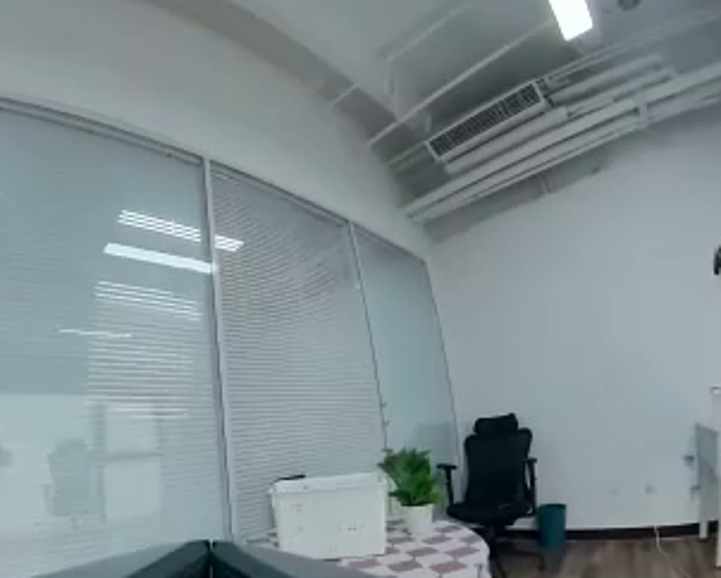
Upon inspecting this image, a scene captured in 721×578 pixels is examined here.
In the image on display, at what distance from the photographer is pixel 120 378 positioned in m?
0.958

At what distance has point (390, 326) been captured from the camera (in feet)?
8.141

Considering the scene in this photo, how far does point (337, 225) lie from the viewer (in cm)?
241.0

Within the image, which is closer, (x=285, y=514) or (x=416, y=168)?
(x=285, y=514)

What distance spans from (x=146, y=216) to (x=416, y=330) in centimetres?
205.3

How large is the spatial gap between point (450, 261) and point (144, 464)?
3082 millimetres

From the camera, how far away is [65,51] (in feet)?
4.024

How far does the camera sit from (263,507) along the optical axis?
1.211 m

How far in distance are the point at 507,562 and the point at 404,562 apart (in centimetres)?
200.9

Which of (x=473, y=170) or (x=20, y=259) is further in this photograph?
(x=473, y=170)

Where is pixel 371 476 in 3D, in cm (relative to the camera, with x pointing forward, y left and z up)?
(117.7, -6.9, -63.5)

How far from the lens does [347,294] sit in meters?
2.196

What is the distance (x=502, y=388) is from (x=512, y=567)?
4.392 feet

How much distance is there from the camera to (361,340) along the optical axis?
2.157m

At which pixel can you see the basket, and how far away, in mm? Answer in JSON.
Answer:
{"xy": [325, 514], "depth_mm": 921}

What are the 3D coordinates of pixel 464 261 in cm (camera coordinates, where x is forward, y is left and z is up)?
(342.8, -91.9, 25.1)

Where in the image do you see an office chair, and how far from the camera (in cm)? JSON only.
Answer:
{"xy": [500, 474], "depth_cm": 258.9}

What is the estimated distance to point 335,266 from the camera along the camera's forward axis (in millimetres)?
2204

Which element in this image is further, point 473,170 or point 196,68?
point 473,170
